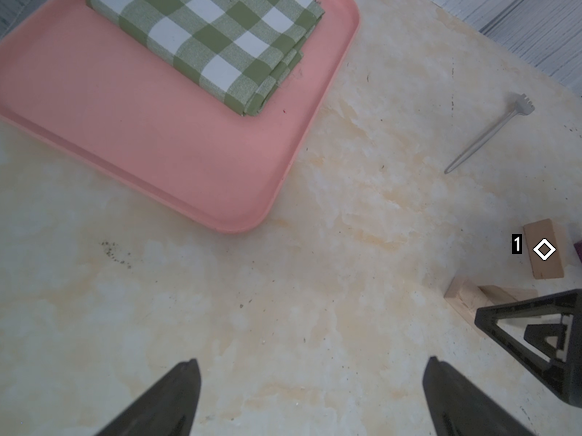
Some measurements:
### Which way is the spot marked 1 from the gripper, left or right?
Right.

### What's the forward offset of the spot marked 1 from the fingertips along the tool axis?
178 millimeters.

